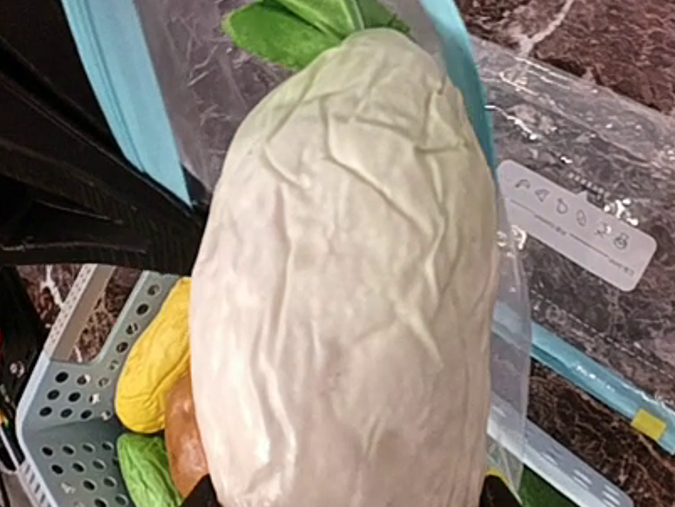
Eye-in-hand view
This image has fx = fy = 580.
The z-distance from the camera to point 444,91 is 0.09 metres.
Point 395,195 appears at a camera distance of 0.08 metres.
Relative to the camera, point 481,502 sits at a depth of 0.09 metres.
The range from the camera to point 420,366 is 0.08 metres.
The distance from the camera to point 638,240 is 0.24 metres.
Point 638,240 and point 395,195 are 0.20 metres apart.
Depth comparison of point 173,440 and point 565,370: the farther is point 173,440.
